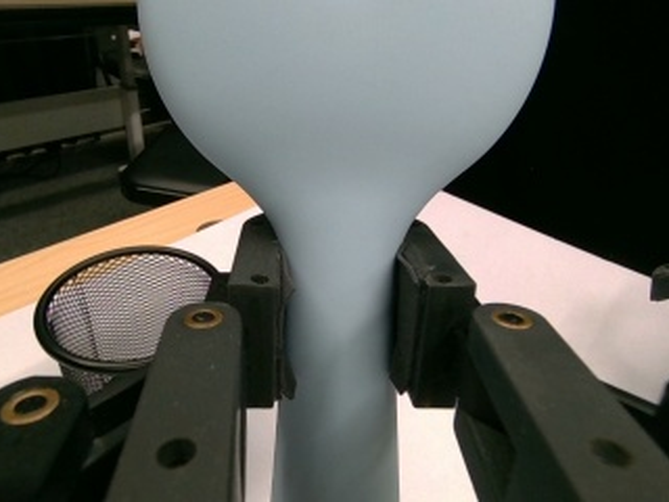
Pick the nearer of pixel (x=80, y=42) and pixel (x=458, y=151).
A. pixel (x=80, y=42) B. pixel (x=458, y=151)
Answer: B
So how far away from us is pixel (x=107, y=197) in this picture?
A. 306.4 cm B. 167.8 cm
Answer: B
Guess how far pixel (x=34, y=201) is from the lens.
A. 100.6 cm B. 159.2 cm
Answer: B
